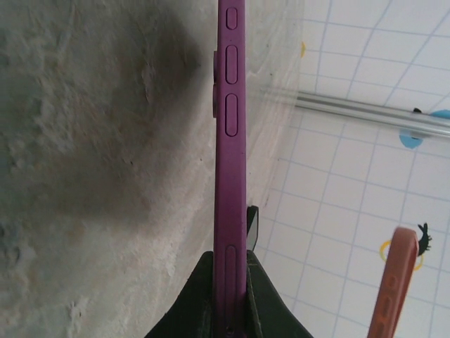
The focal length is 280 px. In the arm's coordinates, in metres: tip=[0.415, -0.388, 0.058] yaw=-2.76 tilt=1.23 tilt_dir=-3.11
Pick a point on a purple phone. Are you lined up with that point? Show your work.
Purple phone: pixel (230, 209)
Spot straight below the gripper: (115, 225)
Gap right in the picture ≈ -0.001 m
Gap up in the picture ≈ 0.034 m
Picture right, in the arm's axes = (cos(yaw), sin(yaw)) = (cos(-2.76), sin(-2.76)) = (-0.928, -0.372)
Picture up, in the arm's axes = (-sin(yaw), cos(yaw)) = (0.372, -0.928)
Move = gap right × picture right + gap up × picture up = -0.001 × (-0.928, -0.372) + 0.034 × (0.372, -0.928) = (0.014, -0.031) m
New position = tip + move = (0.415, -0.388) + (0.014, -0.031) = (0.429, -0.419) m
Length of the move = √(0.014² + (-0.031)²) = 0.034 m
Lined up (within 0.02 m)? 0.034 ≥ 0.02, so no
